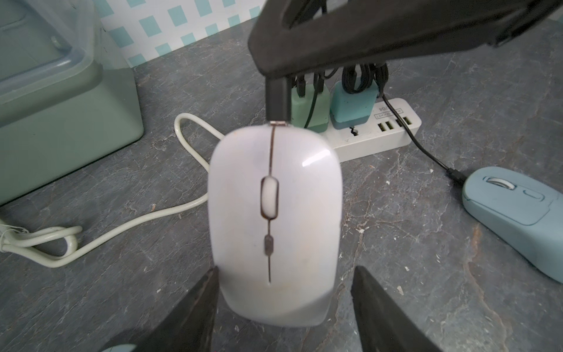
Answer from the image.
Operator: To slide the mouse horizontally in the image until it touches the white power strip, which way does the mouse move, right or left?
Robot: right
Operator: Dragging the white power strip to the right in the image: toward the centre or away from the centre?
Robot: away from the centre
